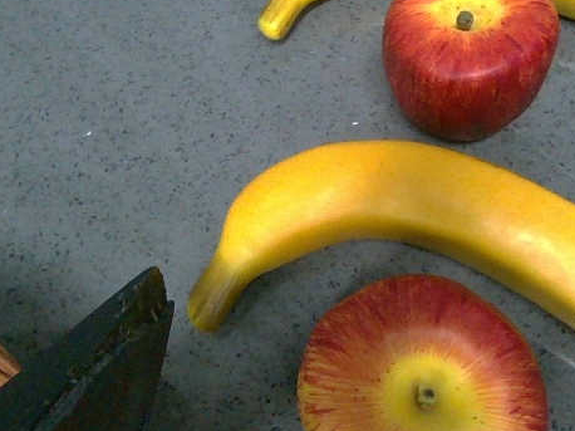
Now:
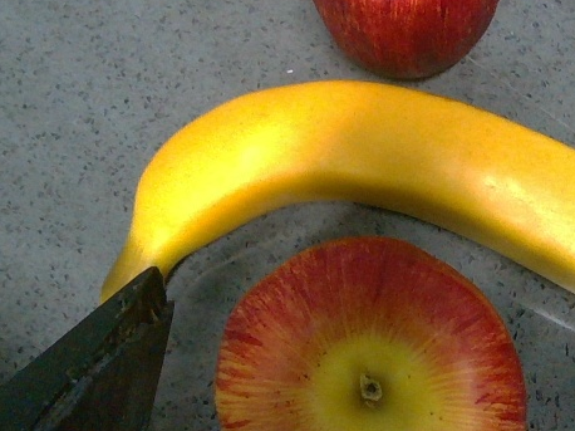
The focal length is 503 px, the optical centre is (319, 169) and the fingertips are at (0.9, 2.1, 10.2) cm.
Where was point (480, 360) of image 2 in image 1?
[515, 380]
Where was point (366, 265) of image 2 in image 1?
[429, 297]
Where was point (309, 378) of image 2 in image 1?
[380, 381]
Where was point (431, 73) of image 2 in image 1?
[478, 138]
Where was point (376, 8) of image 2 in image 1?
[441, 86]
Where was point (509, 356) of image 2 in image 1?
[537, 380]
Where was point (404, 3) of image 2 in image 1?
[466, 85]
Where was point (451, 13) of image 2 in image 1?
[503, 95]
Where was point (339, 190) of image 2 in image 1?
[395, 232]
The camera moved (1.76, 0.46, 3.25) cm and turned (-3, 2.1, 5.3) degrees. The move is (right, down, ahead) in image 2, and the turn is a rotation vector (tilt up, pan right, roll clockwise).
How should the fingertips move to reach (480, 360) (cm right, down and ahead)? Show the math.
Match in image 1: (515, 380)
Lens distortion: small
Corrected for the turn = (515, 380) rotated by (3, -2.1, -5.3) degrees = (507, 330)
Shift in y = 330 - 360 = -30 px
Pixels from centre = 330 - 169 = 161 px
Depth = (focal length · move down - pixels from centre · move ahead) / shift = (503 · 0.46 - 161 · 3.25) / (-30) = (231.38 - 523.25) / (-30) = -291.87 / (-30) = 9.7 cm
Right of the camera = (x - centre x) · depth / focal length = (480 - 319) · 9.7 / 503 = 3.1 cm
Down from the camera = (y - centre y) · depth / focal length = (360 - 169) · 9.7 / 503 = 3.7 cm
Offset = (right, down, depth) - fingertips = (3.1, 3.7, 9.7) - (0.9, 2.1, 10.2) = (2.2, 1.6, -0.5) cm
Is that point where the fingertips would close? maybe
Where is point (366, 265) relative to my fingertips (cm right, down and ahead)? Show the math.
Match in image 1: (429, 297)
Lens distortion: small
Corrected for the turn = (429, 297) rotated by (3, -2.1, -5.3) degrees = (419, 259)
Shift in x = 419 - 366 = 53 px
Pixels from centre = 419 - 319 = 100 px
Depth = (focal length · move right - pixels from centre · move ahead) / shift = (503 · 1.76 - 100 · 3.25) / 53 = (885.28 - 325) / 53 = 560.28 / 53 = 10.6 cm
Right of the camera = (x - centre x) · depth / focal length = (366 - 319) · 10.6 / 503 = 1.0 cm
Down from the camera = (y - centre y) · depth / focal length = (265 - 169) · 10.6 / 503 = 2.0 cm
Offset = (right, down, depth) - fingertips = (1.0, 2.0, 10.6) - (0.9, 2.1, 10.2) = (0.1, -0.1, 0.4) cm
Is that point where the fingertips would close? yes
